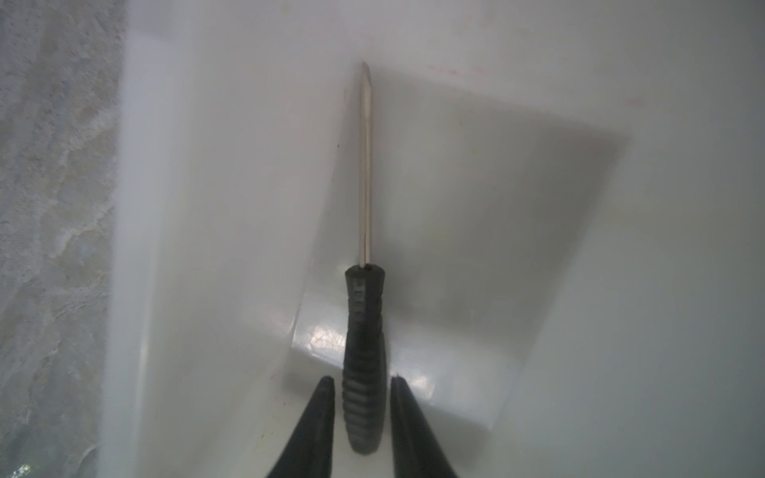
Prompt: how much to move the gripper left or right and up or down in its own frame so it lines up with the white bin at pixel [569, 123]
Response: right by 68 mm / up by 80 mm

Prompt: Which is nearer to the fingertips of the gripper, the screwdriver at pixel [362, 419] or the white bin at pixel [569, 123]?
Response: the screwdriver

